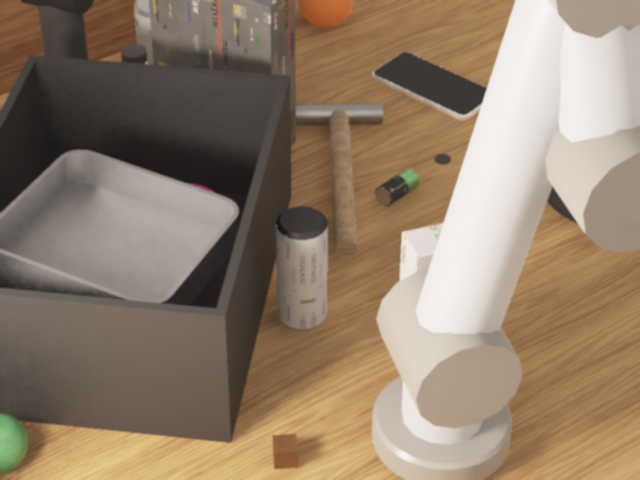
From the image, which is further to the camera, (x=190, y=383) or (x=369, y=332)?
(x=369, y=332)

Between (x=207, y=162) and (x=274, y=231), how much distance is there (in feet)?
0.494

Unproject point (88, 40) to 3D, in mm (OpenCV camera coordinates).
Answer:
(-353, -305, 2316)

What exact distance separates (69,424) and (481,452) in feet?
1.345

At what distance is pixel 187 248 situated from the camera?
5.186 feet

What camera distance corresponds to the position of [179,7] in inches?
69.61

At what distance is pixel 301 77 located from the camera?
1.996m

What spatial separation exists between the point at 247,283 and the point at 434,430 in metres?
0.238

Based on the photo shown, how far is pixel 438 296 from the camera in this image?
53.43 inches

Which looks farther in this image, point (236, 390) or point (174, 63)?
point (174, 63)

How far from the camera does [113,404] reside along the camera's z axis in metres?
1.486

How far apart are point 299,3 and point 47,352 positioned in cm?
79.1

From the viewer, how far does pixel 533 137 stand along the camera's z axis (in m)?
1.241

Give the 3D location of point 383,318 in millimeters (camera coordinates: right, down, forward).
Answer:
(60, 74, 1437)

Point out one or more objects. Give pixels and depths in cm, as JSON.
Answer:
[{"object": "can", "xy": [301, 267], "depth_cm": 156.2}, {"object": "phone", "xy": [432, 85], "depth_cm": 196.8}]

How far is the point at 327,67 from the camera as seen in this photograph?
2014 mm

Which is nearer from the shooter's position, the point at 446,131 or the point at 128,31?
the point at 446,131

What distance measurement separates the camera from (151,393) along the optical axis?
57.80 inches
